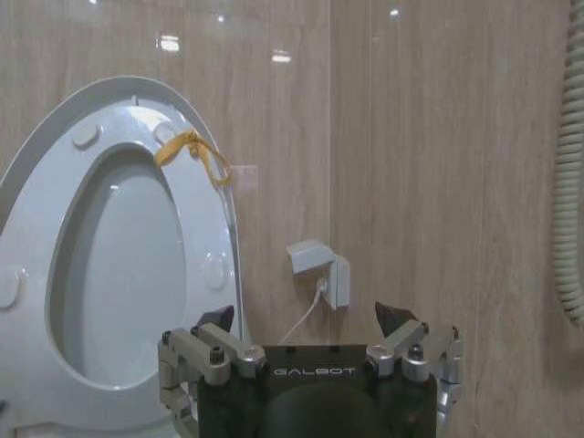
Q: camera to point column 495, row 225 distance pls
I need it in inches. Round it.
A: 14 in.
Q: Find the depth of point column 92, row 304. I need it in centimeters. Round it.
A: Its depth is about 50 cm.
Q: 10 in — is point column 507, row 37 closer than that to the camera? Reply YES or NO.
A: NO
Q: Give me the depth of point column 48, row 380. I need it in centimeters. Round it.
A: It's roughly 44 cm from the lens.
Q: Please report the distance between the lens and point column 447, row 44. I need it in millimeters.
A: 440 mm, roughly.
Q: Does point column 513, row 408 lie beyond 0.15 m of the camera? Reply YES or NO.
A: YES
